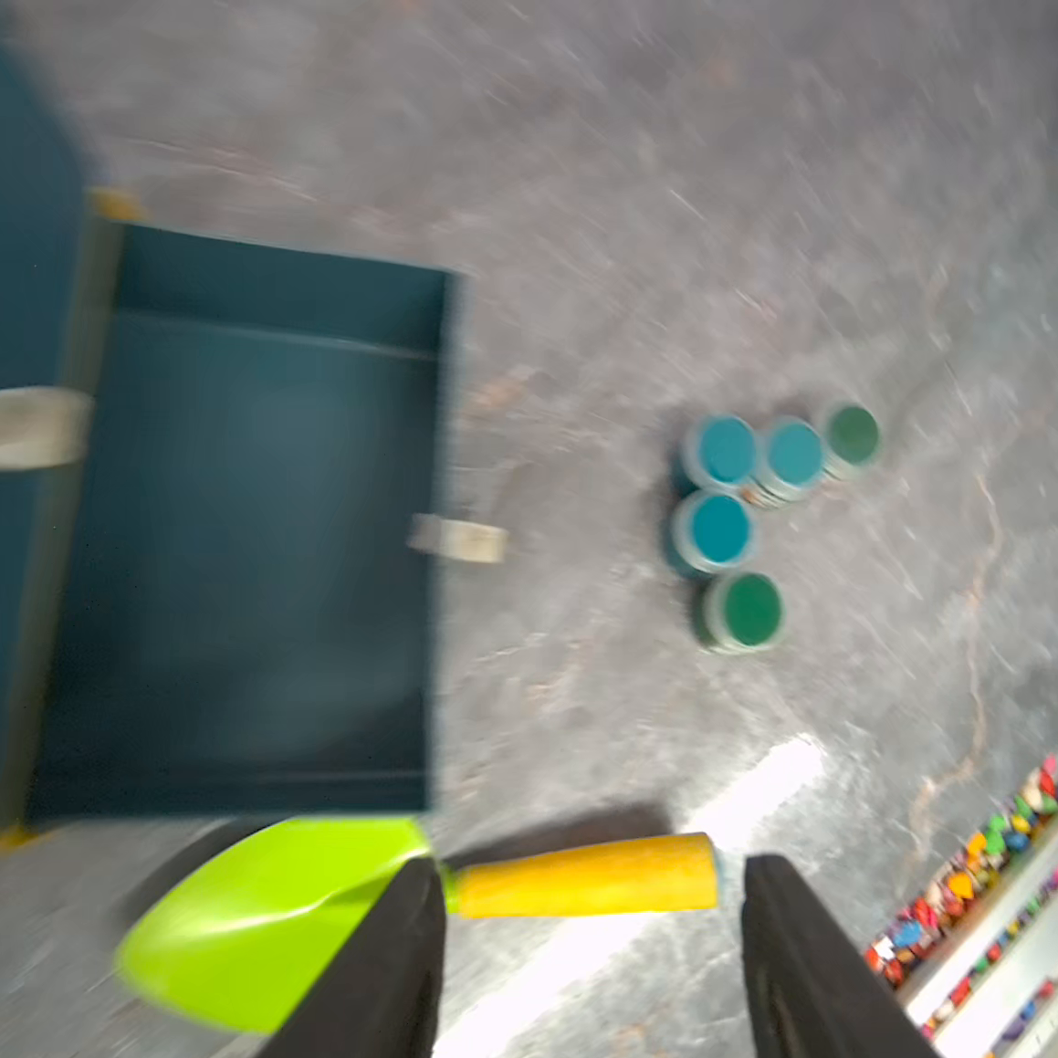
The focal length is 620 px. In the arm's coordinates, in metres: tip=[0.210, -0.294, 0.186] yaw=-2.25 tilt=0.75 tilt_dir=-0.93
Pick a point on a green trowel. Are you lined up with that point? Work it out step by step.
Green trowel: at (272, 909)
Where the gripper would land, going straight down: (490, 776)
Error right in the picture ≈ -0.078 m
Error up in the picture ≈ -0.041 m
Picture right, in the arm's axes = (cos(yaw), sin(yaw)) = (cos(-2.25), sin(-2.25)) = (-0.628, -0.778)
Picture up, in the arm's axes = (-sin(yaw), cos(yaw)) = (0.778, -0.628)
Move = error right × picture right + error up × picture up = -0.078 × (-0.628, -0.778) + (-0.041) × (0.778, -0.628) = (0.017, 0.086) m
Goal = tip + move = (0.210, -0.294) + (0.017, 0.086) = (0.227, -0.208) m
Distance to move = √(0.017² + 0.086²) = 0.088 m
Lined up (within 0.02 m)? 0.088 ≥ 0.02, so no
